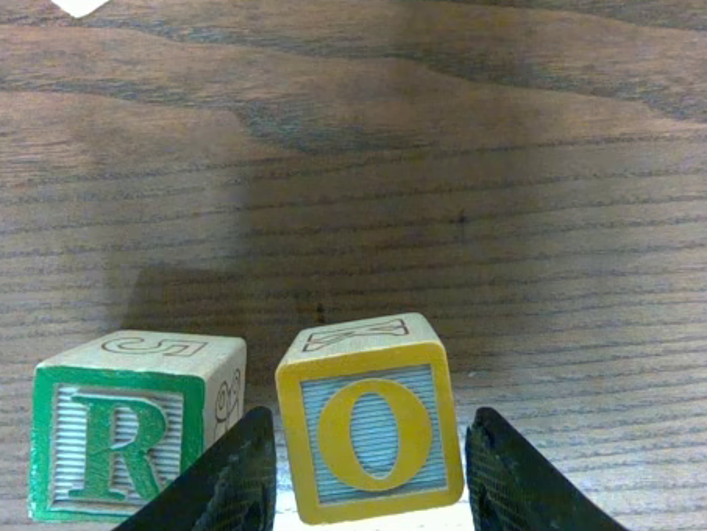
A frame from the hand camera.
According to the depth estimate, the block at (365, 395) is 85 mm from the camera.
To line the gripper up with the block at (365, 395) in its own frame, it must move 14 mm up.
